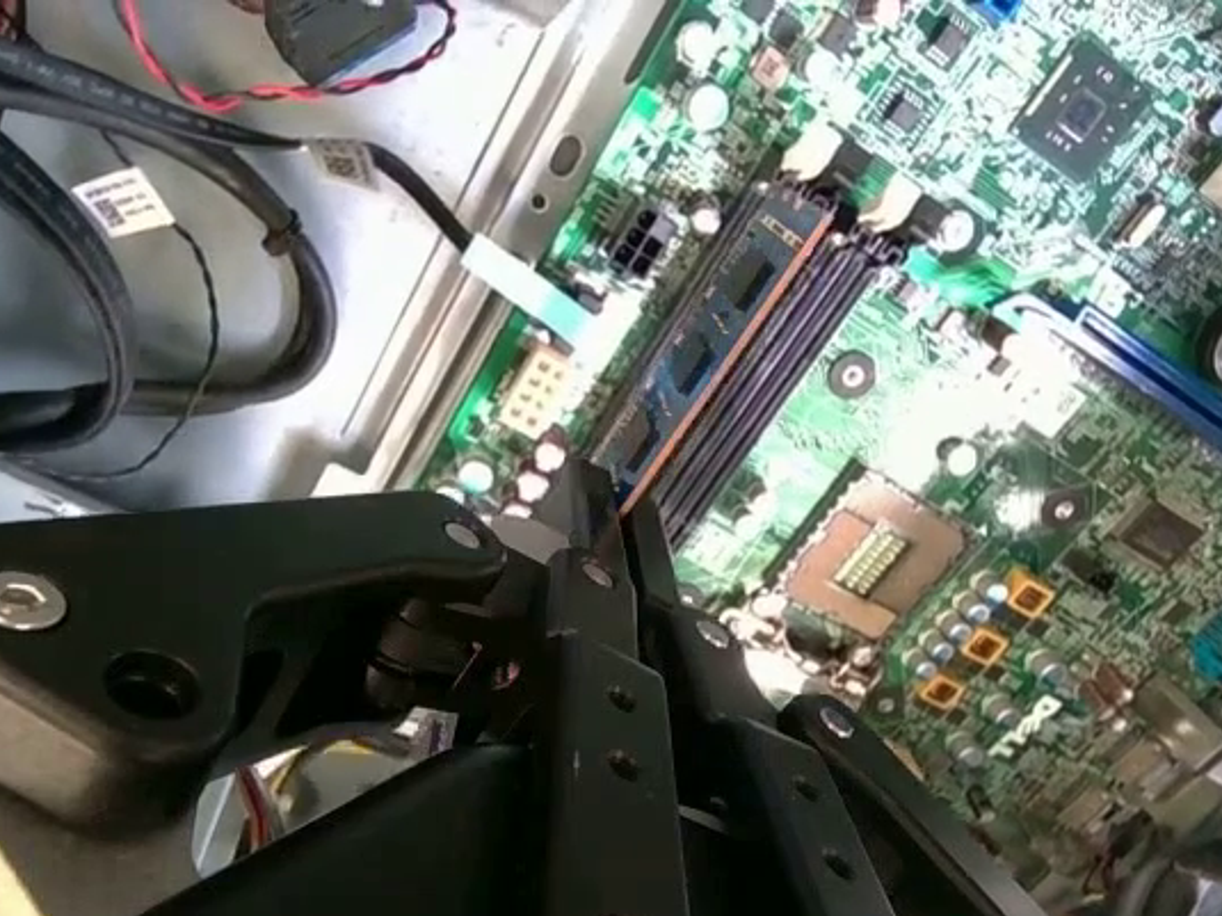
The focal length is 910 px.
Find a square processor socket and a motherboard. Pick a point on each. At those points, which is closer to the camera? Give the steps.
Square processor socket: pixel (871, 560), depth ~ 24.7 cm
Motherboard: pixel (933, 279), depth ~ 21.2 cm
Compare the depths: 21.2 < 24.7
Answer: motherboard
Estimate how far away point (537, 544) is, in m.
0.129
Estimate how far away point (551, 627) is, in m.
0.103
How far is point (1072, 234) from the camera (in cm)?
20.8
